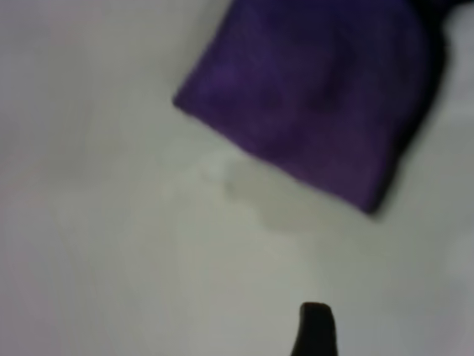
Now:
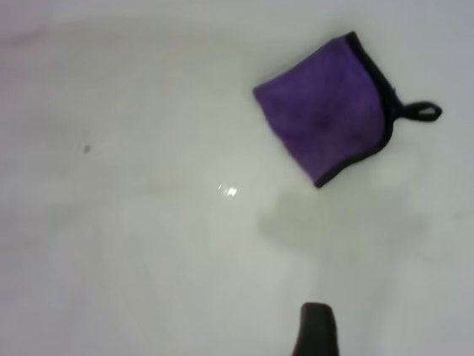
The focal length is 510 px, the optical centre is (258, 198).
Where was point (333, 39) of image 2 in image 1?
out of view
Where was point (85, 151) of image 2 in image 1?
out of view
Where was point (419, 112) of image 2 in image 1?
out of view
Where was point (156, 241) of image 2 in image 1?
[86, 268]
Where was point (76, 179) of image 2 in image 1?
out of view
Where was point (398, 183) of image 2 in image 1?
out of view
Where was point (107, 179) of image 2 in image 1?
out of view
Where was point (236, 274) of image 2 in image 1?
[232, 324]
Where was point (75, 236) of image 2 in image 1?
out of view
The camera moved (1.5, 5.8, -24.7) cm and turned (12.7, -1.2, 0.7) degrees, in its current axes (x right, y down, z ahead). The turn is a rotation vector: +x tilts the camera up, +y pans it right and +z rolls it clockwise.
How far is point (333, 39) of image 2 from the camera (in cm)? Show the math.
Match in image 1: out of view, so can't triangulate
Depth ≈ 49.6 cm
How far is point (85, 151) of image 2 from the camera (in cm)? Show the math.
Match in image 1: out of view, so can't triangulate
Depth ≈ 50.7 cm
